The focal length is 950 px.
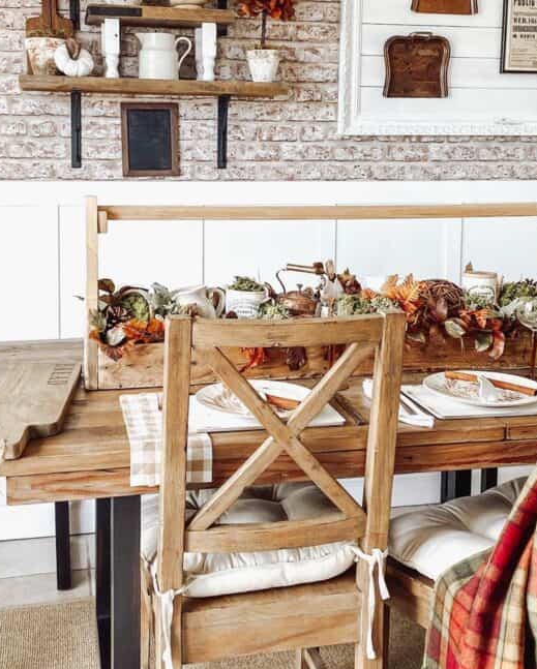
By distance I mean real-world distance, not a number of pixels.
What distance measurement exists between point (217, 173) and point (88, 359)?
4.28ft

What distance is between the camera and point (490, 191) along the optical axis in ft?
11.1

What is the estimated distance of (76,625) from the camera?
264 centimetres

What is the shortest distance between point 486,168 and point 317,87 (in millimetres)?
696

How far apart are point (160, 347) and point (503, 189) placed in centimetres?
182

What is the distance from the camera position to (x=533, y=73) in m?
3.36

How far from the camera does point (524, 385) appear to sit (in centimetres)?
204

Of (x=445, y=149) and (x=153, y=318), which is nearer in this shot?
(x=153, y=318)

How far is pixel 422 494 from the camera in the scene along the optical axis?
11.6 feet

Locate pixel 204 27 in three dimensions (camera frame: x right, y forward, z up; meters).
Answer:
(-0.20, 2.91, 0.96)

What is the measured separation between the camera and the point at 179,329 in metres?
1.45

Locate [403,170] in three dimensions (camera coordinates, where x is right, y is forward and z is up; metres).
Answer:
(0.48, 3.33, 0.58)

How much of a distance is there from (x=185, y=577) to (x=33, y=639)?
3.63 ft

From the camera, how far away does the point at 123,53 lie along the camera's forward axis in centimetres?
302

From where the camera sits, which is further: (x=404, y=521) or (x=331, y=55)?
(x=331, y=55)

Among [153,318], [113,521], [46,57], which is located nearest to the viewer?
[113,521]

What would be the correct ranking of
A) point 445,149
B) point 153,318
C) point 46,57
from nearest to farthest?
point 153,318 → point 46,57 → point 445,149

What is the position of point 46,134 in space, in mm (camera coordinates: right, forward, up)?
(-716, 3030, 643)

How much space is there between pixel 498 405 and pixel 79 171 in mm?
1731

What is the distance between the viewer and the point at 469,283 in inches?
87.7

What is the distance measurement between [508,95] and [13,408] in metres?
2.27

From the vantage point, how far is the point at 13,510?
10.6ft

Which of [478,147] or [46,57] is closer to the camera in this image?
[46,57]
